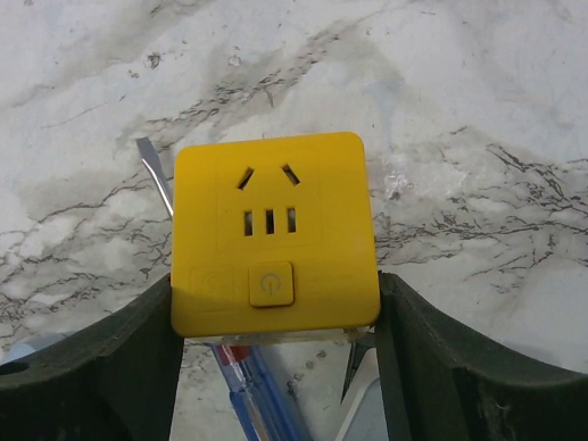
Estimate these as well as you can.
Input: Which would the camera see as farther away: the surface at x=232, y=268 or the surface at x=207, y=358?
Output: surface at x=207, y=358
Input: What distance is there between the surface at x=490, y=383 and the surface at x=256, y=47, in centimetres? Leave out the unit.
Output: 19.8
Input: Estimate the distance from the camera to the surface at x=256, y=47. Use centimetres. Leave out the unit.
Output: 21.9
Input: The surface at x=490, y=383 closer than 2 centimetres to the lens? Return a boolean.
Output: false
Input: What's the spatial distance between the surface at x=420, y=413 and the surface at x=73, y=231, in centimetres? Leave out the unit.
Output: 20.0
